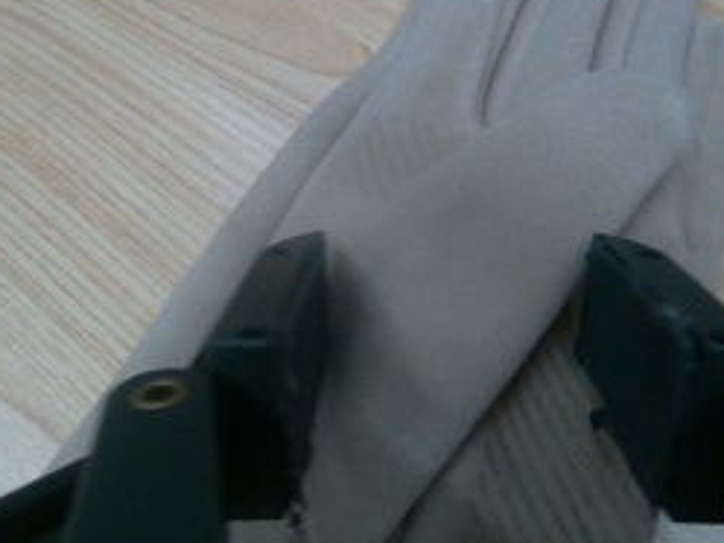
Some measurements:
> Can you tell if point column 570, row 436 is closer to the camera than point column 553, row 51?
Yep
> Figure out whether point column 629, row 267 or point column 118, row 173 is nearer the camera.
Point column 629, row 267
> What depth does the camera see point column 535, row 191 at? Roughly is fine. Write numbers in words.
Nine centimetres
> Tell me the distance from the viewpoint to point column 439, row 462. Roughly is fine. Write numbers in words.
Nine centimetres
> From point column 570, row 436, how far is point column 629, row 267? Roughly is fine. Write numbers in words.
Three centimetres
> Find the distance between point column 573, row 401 and the camera. Roughly is fine. Write numbers in words.
Nine centimetres
